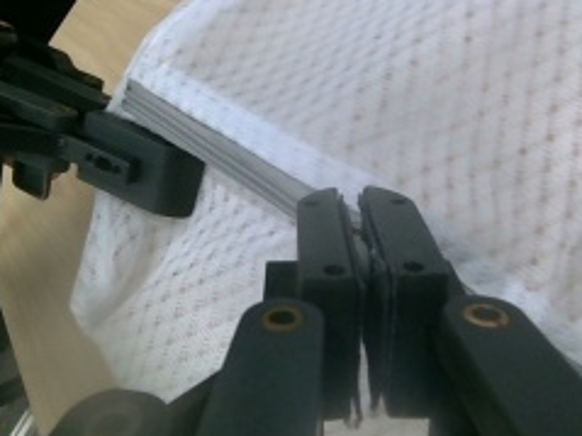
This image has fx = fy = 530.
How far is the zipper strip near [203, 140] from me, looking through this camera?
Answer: Estimated at 0.147 metres.
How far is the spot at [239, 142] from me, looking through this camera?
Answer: Estimated at 0.137 metres.
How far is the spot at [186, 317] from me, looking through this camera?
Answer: Estimated at 0.153 metres.
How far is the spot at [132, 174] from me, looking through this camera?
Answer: Estimated at 0.148 metres.
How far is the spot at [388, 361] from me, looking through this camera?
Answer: Estimated at 0.078 metres.
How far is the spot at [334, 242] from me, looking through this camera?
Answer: Estimated at 0.084 metres.
